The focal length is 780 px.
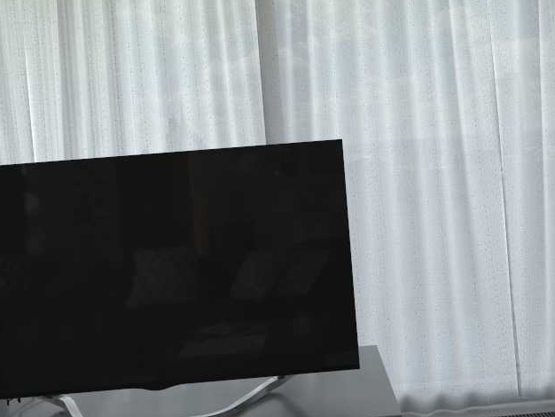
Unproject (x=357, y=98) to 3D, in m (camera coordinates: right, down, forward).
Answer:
(0.38, -0.52, 3.66)

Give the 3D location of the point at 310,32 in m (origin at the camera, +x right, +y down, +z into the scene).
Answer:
(0.16, -0.84, 3.71)

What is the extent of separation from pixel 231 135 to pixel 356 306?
39.6 inches

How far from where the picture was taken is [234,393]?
2.57 metres

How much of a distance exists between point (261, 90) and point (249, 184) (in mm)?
1397

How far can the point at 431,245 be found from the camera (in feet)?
12.2

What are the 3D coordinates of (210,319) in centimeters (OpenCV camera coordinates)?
(-20, 34, 241)

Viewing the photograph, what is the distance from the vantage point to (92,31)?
375 centimetres

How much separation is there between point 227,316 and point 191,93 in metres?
1.63

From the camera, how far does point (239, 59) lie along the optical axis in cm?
373

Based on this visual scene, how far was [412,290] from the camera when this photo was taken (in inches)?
145

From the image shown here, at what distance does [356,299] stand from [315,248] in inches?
53.7

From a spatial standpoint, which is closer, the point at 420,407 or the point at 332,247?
the point at 332,247

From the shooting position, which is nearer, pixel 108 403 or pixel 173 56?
pixel 108 403

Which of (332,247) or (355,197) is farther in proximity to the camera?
(355,197)

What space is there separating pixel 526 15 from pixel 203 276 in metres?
2.15

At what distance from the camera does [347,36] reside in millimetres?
3617

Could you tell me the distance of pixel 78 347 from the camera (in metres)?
2.43

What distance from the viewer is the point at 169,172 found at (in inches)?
94.2

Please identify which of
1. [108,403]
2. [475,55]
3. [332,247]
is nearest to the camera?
[332,247]

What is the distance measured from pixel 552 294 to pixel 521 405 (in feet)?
1.82

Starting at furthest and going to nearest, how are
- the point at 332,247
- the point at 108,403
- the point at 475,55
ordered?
1. the point at 475,55
2. the point at 108,403
3. the point at 332,247

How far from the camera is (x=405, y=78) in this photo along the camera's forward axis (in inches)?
142
